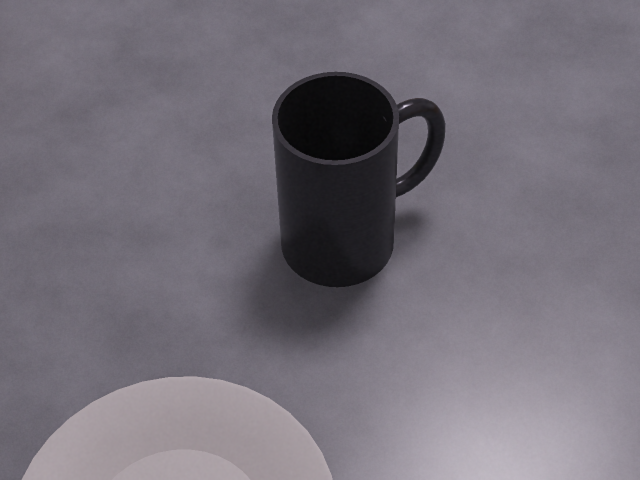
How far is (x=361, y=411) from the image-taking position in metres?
0.661

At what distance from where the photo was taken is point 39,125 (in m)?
0.792

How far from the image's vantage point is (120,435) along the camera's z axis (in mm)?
643

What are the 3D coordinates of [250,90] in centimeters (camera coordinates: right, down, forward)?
(-4.5, -9.6, 80.7)

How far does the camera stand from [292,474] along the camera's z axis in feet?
2.052

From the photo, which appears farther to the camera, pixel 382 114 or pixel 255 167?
pixel 255 167

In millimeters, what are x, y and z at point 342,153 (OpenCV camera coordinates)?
(13, -49, 714)

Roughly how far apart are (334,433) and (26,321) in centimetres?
18.6

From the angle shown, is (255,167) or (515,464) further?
(255,167)

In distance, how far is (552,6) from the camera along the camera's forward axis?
0.849 metres

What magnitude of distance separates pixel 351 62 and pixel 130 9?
159 mm

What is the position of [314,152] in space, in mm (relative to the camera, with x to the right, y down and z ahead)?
(-3, -49, 710)

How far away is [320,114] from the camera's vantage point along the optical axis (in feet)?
2.255

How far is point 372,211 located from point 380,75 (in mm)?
173

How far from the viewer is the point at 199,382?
25.68 inches

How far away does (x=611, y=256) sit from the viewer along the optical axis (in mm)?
720

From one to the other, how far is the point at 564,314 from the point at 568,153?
0.120 meters

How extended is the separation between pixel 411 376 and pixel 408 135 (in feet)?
0.573

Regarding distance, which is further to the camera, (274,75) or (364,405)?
(274,75)

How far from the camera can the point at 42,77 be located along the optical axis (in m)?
0.818

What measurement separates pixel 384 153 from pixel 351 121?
6.0cm
